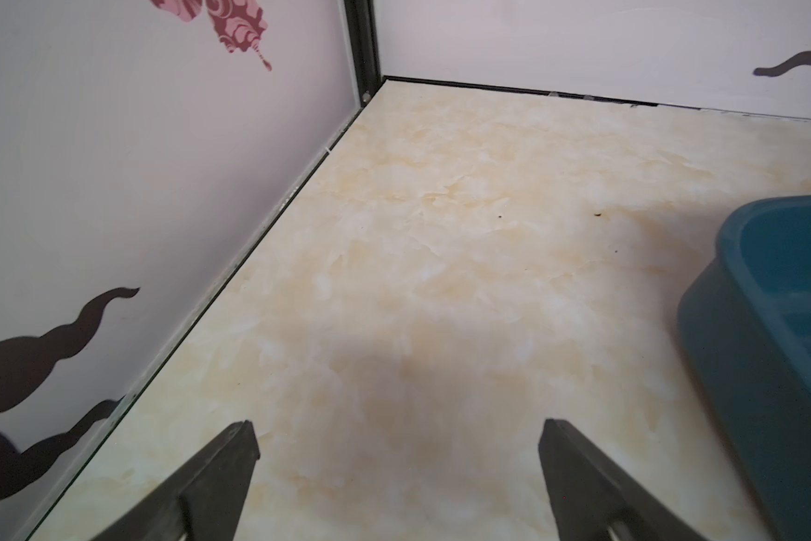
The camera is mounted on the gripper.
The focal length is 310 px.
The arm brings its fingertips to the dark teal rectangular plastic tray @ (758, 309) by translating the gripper 6.0 inches right, 0.5 inches up and 1.8 inches forward.
